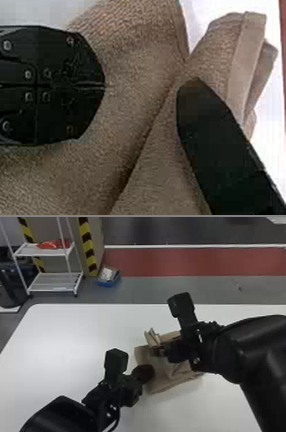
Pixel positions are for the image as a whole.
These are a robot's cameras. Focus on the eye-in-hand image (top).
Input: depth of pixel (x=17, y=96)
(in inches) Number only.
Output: 5.7
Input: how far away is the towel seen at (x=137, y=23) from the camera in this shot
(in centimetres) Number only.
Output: 21.4
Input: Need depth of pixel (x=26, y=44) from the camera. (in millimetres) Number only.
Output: 147
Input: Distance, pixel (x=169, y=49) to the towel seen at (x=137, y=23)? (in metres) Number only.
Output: 0.036
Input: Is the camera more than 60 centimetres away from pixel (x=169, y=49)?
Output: no
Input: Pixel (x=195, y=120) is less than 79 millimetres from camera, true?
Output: no
